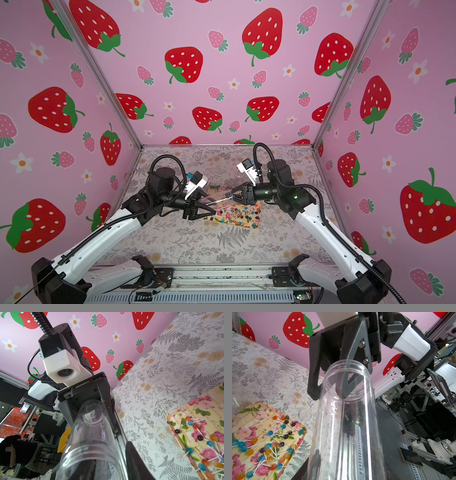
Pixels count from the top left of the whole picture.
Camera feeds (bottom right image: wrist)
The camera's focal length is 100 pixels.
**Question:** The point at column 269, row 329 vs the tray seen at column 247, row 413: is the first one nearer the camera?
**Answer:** No.

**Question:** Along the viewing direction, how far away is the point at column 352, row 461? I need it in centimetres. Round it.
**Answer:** Around 7 centimetres.

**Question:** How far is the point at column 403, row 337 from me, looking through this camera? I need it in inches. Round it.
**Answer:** Around 9 inches.

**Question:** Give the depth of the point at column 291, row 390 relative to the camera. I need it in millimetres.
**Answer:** Around 478 millimetres.

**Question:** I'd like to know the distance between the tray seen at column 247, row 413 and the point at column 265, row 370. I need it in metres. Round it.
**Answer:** Around 0.24 metres.

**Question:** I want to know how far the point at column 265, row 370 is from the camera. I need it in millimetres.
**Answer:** Around 485 millimetres.

